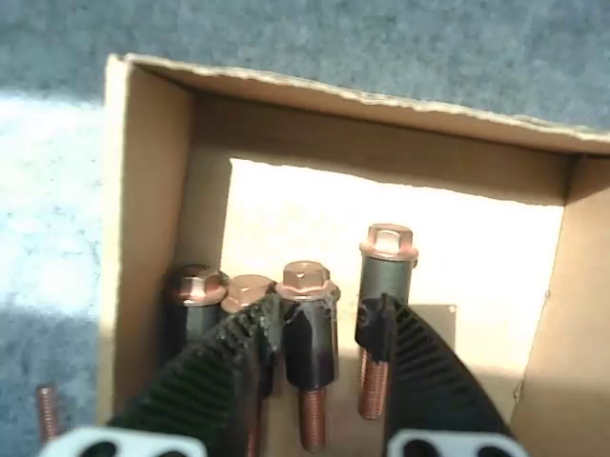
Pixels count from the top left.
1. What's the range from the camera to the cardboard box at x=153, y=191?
Approximately 13.2 cm
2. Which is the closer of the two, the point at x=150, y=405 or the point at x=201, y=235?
The point at x=150, y=405
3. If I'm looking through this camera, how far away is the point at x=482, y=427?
Approximately 7.7 cm
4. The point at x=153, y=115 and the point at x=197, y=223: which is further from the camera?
The point at x=197, y=223
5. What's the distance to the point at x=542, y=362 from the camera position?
Approximately 16.2 cm
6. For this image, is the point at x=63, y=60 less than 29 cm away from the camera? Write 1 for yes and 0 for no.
1
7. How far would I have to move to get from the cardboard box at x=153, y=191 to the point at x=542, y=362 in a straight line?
Approximately 15.1 cm
